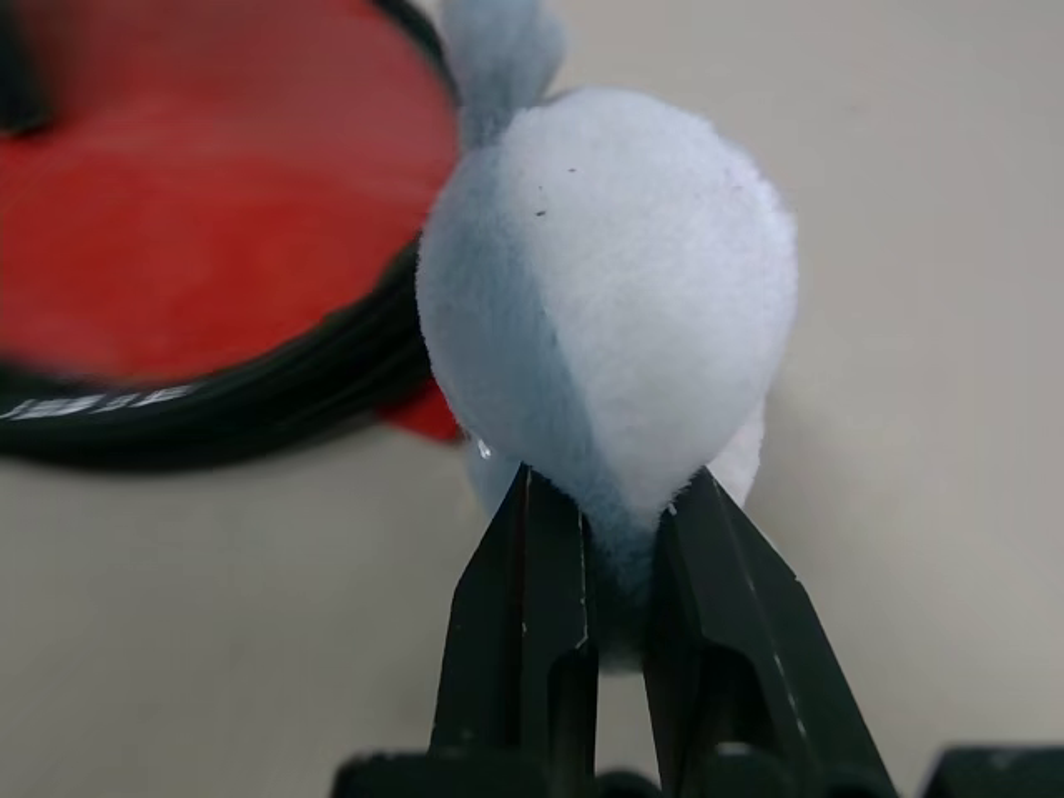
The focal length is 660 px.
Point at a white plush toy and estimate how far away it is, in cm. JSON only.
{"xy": [607, 273], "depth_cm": 7.1}
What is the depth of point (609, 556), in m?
0.070
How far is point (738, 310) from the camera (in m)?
0.074
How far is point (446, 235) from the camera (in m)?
0.077
